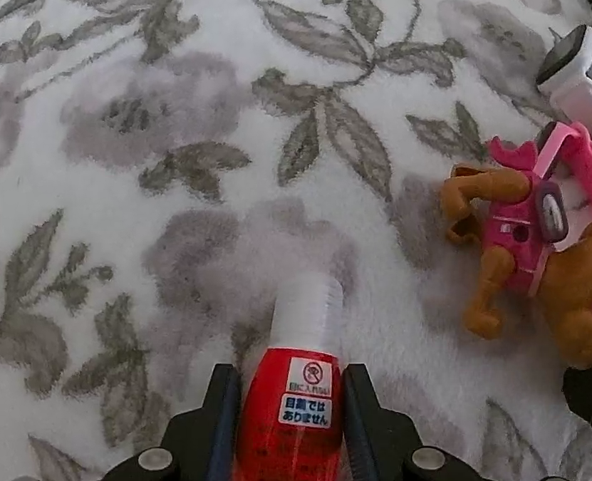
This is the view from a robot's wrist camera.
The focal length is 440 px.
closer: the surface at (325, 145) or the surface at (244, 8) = The surface at (325, 145)
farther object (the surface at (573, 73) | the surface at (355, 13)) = The surface at (355, 13)
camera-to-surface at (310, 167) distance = 6 inches
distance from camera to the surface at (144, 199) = 6 inches
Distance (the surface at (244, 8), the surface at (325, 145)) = 3 inches
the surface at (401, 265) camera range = 5 inches
